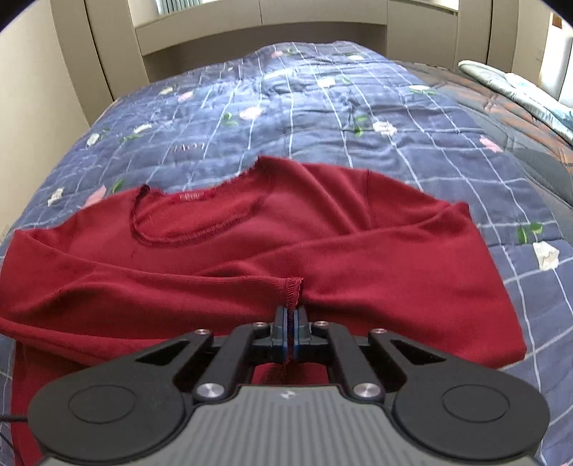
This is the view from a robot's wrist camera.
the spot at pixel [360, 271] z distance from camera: 7 inches
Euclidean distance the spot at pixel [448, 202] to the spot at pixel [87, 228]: 16 inches
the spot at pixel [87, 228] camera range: 10 inches
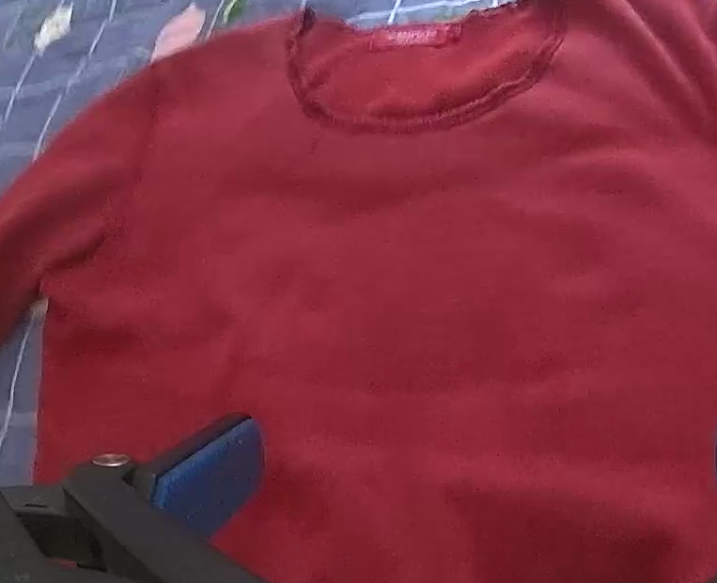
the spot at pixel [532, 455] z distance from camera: 11 inches
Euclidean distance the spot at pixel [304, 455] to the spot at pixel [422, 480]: 2 inches
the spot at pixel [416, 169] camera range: 14 inches
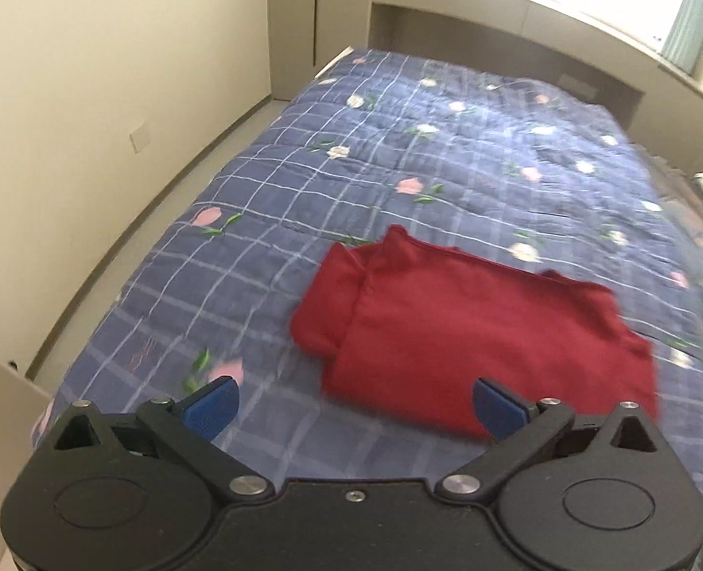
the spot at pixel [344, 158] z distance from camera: 26 inches
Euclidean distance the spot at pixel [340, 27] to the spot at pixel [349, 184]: 53 inches
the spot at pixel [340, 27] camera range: 56 inches
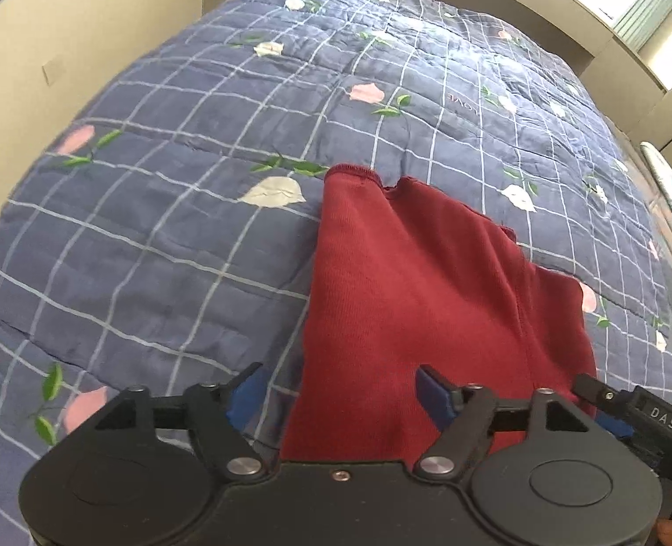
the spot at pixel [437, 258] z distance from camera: 9 inches
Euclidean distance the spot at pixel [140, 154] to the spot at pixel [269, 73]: 7 inches
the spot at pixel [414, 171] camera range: 13 inches
